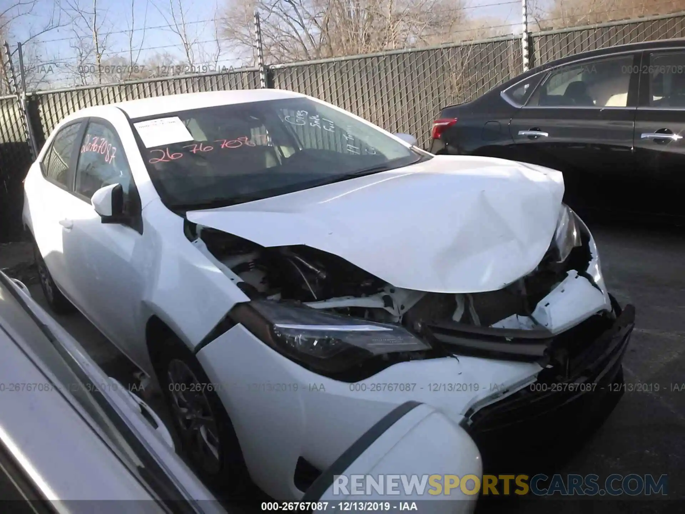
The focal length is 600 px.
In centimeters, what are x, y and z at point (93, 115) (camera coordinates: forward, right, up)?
(350, -146, 83)

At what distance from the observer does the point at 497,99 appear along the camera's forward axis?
17.3 ft

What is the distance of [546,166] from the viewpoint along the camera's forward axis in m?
5.00

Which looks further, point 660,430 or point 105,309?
point 105,309

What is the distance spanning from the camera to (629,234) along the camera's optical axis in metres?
5.06

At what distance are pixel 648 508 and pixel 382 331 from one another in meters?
1.16

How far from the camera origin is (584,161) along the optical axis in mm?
4777

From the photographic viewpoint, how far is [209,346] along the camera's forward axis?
206cm

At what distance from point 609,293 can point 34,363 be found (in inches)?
84.1

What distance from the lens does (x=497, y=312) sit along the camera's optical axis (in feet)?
7.25

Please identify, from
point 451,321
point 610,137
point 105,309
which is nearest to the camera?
point 451,321

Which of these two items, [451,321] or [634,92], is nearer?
[451,321]

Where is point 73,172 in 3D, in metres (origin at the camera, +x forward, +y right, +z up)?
(3.52, -1.58, 0.49)

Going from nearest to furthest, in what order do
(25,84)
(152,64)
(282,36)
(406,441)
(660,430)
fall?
1. (406,441)
2. (660,430)
3. (25,84)
4. (152,64)
5. (282,36)

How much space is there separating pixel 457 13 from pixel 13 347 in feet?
54.1

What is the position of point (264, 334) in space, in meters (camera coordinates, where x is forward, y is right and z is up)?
(1.89, -0.25, -0.25)

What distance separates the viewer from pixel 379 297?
83.6 inches

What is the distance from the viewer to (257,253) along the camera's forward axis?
237cm

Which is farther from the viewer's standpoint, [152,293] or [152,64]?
[152,64]

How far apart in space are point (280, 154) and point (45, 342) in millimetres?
1825

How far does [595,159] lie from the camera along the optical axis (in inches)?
186

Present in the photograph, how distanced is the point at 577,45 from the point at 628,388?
538 cm

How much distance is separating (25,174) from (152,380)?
7.43 meters
